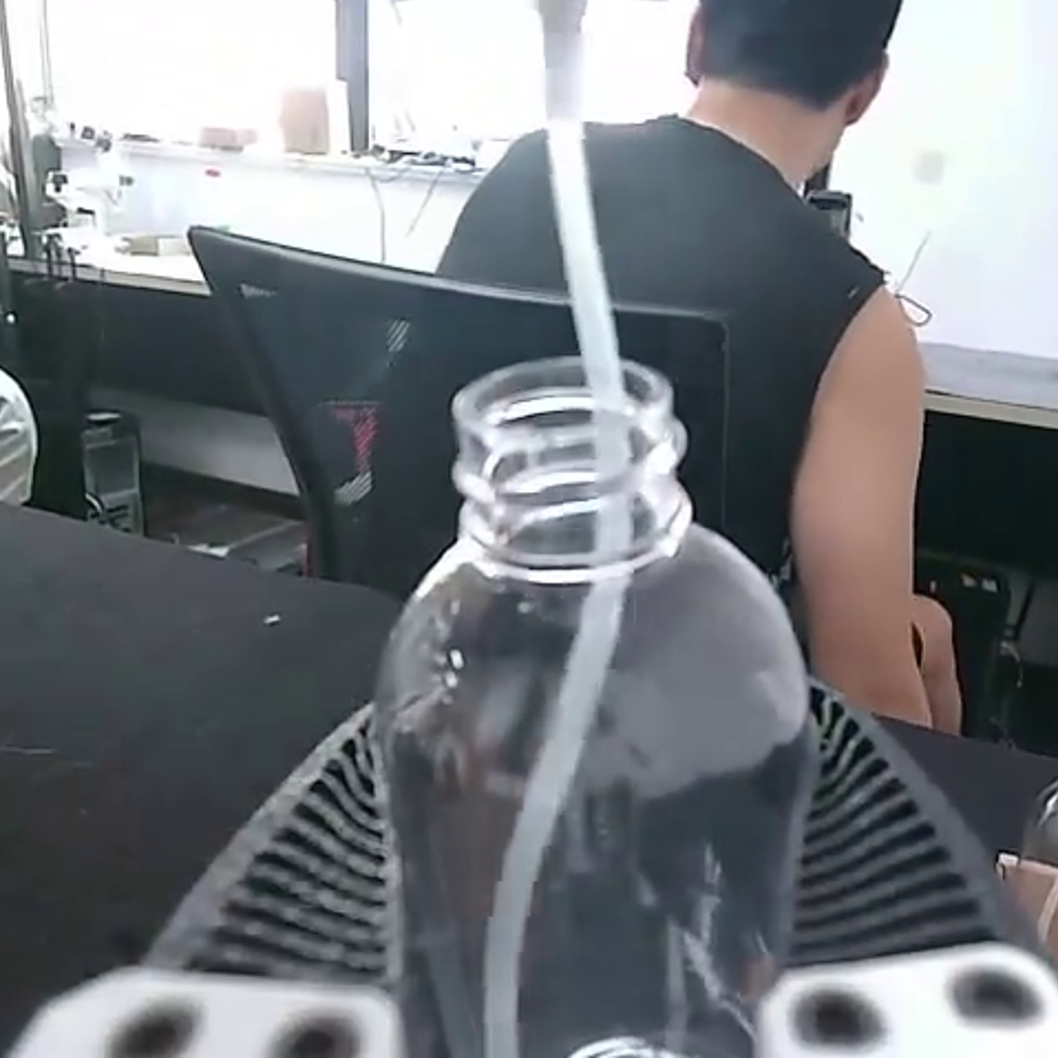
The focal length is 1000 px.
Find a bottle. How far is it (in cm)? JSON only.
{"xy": [657, 926], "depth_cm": 9.8}
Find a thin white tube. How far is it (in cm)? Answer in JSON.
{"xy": [593, 648], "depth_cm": 9.2}
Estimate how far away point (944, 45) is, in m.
1.69
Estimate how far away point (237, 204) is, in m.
2.47
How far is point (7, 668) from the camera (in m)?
0.44
